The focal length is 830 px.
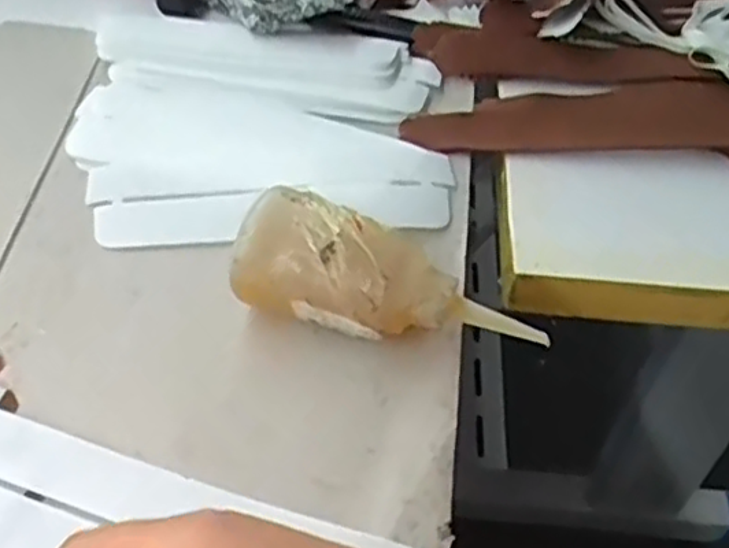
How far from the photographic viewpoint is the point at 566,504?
3.992 feet

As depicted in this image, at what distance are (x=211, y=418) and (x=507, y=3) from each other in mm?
414

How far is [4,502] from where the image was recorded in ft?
1.23

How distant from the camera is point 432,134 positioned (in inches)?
21.84

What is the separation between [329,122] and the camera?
0.56m

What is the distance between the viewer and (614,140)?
55.5 cm

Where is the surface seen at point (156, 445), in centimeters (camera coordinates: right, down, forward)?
(-10.0, 8.3, 40.0)

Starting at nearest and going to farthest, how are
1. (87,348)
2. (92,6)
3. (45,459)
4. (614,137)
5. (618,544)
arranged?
(45,459), (87,348), (614,137), (92,6), (618,544)

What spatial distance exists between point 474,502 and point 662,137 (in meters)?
0.86

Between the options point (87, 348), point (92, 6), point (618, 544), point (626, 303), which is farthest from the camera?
point (618, 544)

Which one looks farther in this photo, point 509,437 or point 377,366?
point 509,437

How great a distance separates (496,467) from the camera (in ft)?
4.09

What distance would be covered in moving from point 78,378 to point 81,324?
0.123ft

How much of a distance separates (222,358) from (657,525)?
37.35 inches

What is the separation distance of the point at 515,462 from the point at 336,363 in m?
0.86

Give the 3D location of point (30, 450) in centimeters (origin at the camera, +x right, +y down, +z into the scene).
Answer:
(-15.8, 8.3, 39.3)

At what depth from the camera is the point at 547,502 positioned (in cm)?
122.9

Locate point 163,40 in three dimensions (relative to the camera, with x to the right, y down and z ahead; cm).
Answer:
(-14.6, -17.0, 60.7)

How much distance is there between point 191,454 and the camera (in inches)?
15.68

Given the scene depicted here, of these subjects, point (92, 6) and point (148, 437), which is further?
point (92, 6)

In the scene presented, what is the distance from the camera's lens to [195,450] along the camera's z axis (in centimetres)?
40.0

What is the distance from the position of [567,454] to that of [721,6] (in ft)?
2.25
